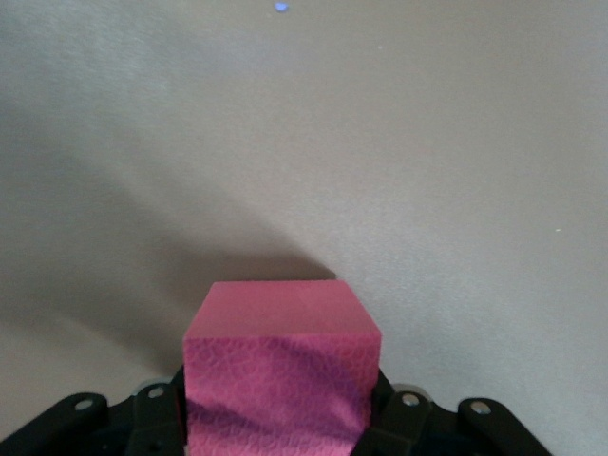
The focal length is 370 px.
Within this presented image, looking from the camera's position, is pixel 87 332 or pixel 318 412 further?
pixel 87 332

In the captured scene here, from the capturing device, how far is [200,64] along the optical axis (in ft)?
0.490

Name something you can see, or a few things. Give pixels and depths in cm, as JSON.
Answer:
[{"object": "red block", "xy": [280, 357], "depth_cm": 10.7}]

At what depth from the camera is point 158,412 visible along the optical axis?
0.100 metres

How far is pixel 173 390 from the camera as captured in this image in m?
0.115

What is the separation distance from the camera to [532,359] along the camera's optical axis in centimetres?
20.2

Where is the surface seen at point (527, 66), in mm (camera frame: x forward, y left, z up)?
(174, -105, 79)

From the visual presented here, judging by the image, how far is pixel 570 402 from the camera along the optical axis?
0.211 meters

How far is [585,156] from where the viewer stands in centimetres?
18.7

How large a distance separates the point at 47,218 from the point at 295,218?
4.03 inches

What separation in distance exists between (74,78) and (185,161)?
52mm

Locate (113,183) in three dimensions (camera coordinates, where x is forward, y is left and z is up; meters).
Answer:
(0.151, 0.080, 0.020)

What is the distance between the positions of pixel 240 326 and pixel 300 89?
10.2 centimetres

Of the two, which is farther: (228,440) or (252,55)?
(252,55)

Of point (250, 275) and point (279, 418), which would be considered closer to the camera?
point (279, 418)

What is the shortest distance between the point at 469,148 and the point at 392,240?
0.058 m

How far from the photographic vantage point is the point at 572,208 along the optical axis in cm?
19.1

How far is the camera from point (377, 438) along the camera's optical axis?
0.286 ft
